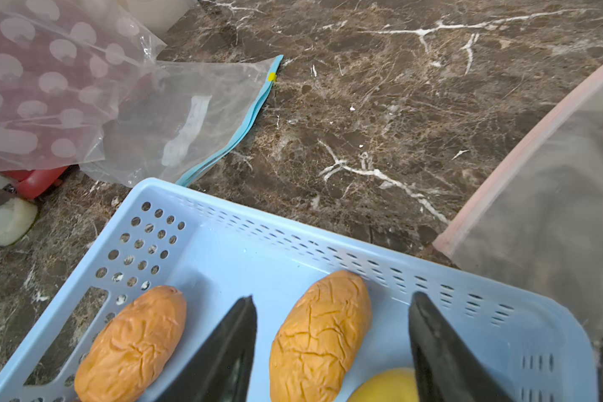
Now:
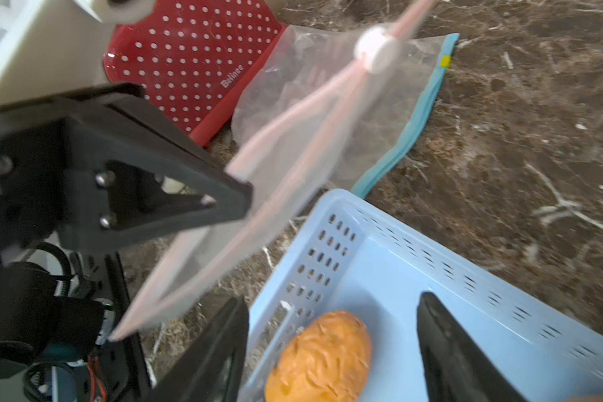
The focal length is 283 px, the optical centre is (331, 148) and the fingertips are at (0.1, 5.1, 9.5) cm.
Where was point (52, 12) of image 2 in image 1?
out of view
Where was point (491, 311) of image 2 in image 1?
[283, 250]
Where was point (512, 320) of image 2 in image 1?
[294, 251]
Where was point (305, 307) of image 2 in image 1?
[127, 294]
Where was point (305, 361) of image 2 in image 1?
[111, 332]
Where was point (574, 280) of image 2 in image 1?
[339, 213]
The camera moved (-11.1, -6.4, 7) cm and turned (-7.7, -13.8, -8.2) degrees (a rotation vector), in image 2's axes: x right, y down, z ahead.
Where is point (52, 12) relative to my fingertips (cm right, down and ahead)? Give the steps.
In image 1: out of view, so can't triangulate
Depth: about 10.8 cm
Right of the camera: about -10.7 cm
Down from the camera: about -4.9 cm
From the fingertips = (right, down, depth) - fingertips = (-10.7, -4.9, 10.8) - (0.1, 5.1, 9.5) = (-10.8, -10.0, 1.3) cm
Between the fingers? no
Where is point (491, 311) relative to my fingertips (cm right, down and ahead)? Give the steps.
In image 1: (283, 250)
Lens distortion: small
Without the rotation = (283, 250) rotated by (7.7, 13.8, 8.2) degrees = (341, 205)
Parallax in x = 341 - 491 = -150 px
Pixels from centre = 341 - 331 = 10 px
Depth = (focal length * move right - pixels from centre * move ahead) / parallax = (283 * (-11.1) - 10 * 7) / (-150) = (-3141.3 - 70) / (-150) = -3211.3 / (-150) = 21.4 cm
Right of the camera: about 12.1 cm
Down from the camera: about 11.5 cm
From the fingertips = (right, down, depth) - fingertips = (12.1, 11.5, 21.4) - (0.1, 5.1, 9.5) = (12.0, 6.4, 11.9) cm
Between the fingers? no
